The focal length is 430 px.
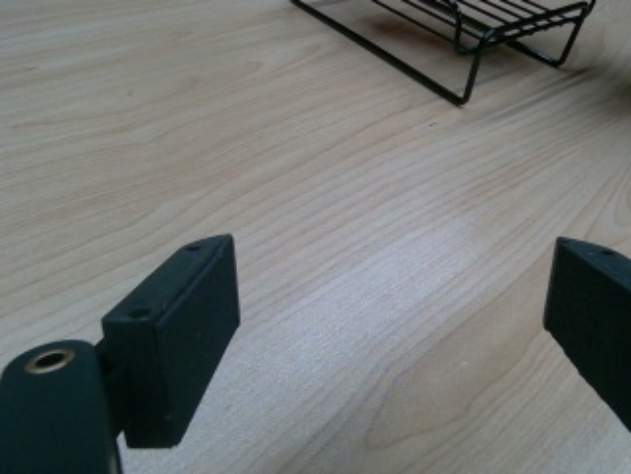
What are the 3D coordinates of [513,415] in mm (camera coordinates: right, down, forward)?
(66, 59, 137)

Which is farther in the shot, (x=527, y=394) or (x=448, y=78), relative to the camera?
(x=448, y=78)

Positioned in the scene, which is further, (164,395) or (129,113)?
(129,113)

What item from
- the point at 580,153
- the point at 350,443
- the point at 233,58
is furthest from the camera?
the point at 233,58

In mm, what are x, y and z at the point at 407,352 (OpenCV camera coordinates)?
(33, 41, 152)

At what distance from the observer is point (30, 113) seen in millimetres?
240

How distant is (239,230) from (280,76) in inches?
5.21

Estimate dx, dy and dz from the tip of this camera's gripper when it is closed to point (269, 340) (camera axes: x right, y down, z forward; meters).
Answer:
(-0.035, 0.029, 0.042)

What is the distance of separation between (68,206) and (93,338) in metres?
0.071

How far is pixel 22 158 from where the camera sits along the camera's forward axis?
0.215 meters

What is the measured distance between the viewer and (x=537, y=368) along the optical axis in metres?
0.147

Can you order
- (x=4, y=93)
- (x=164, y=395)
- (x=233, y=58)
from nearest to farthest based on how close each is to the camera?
1. (x=164, y=395)
2. (x=4, y=93)
3. (x=233, y=58)

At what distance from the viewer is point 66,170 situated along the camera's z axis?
210 mm

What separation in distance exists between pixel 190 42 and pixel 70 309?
21.2 centimetres

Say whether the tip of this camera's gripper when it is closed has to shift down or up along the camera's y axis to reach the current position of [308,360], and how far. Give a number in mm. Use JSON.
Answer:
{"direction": "down", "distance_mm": 35}

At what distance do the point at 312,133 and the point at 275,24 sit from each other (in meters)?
0.140

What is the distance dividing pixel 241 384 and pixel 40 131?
177 mm

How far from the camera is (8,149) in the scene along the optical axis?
0.220 meters

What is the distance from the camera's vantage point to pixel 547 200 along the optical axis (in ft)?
0.669

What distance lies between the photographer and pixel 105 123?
236mm

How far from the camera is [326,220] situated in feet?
0.633

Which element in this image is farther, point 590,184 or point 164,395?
point 590,184

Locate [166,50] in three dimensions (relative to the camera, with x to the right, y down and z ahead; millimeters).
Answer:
(-98, -124, 293)

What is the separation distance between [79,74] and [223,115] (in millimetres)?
98

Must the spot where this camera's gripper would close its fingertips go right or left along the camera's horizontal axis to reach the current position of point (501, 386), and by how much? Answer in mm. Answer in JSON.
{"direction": "right", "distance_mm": 46}

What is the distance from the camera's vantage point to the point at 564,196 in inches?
8.12

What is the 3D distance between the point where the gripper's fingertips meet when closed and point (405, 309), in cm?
5.7
